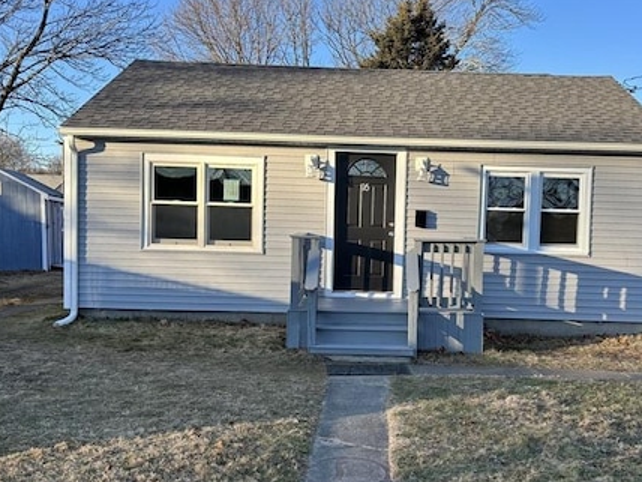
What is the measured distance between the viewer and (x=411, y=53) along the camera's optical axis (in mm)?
26439

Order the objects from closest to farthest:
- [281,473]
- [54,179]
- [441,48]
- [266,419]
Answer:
[281,473] → [266,419] → [441,48] → [54,179]

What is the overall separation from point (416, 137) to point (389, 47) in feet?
60.3

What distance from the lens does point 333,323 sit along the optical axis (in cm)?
844

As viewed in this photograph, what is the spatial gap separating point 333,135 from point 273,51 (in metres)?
24.4

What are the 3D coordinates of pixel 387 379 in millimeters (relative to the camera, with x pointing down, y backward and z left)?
(1405, -6768, -681)

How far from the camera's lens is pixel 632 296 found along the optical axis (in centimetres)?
936

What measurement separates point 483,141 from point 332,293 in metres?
3.01

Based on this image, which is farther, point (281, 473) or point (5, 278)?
point (5, 278)

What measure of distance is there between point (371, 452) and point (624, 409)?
2364mm

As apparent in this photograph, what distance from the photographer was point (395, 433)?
4946 millimetres

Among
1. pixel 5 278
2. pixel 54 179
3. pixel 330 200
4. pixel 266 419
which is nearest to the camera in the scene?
pixel 266 419

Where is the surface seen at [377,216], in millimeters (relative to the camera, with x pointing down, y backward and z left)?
(-347, -9736, -822)

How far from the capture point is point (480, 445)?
179 inches

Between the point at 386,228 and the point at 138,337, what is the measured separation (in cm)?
369

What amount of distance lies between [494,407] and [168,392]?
2.92m

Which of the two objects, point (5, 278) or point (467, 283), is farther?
point (5, 278)

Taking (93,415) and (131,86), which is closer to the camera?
(93,415)

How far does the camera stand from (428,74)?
12042mm

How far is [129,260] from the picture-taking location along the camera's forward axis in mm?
9865

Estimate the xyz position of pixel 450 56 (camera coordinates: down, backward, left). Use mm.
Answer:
(-7566, -27533, -5339)

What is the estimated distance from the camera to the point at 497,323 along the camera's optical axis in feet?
31.3

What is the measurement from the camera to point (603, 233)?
9.33m
